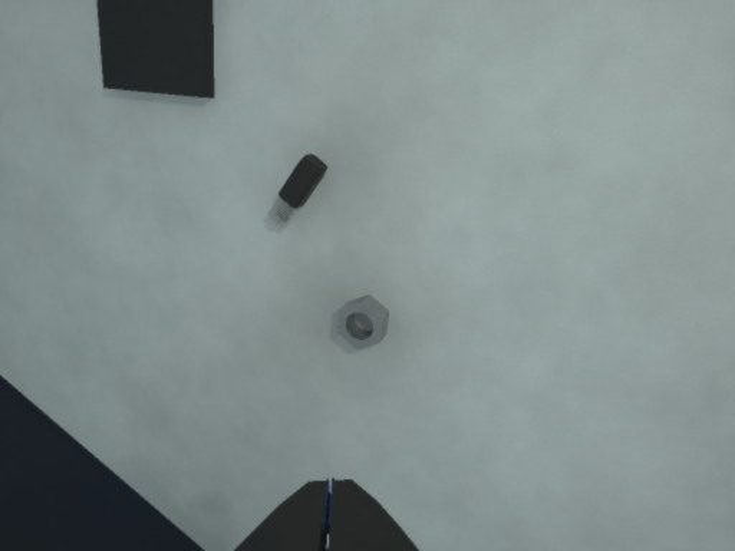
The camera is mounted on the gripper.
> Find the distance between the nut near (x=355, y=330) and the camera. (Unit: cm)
31.6
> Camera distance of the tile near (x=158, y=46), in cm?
30.0
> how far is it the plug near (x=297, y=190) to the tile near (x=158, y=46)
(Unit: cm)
11.2
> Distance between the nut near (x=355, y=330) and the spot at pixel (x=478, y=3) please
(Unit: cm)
18.0
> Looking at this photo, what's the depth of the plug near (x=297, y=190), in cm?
29.3
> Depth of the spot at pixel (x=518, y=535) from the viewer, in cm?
32.8
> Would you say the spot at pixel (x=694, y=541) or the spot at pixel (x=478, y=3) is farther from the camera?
spot at pixel (x=694, y=541)
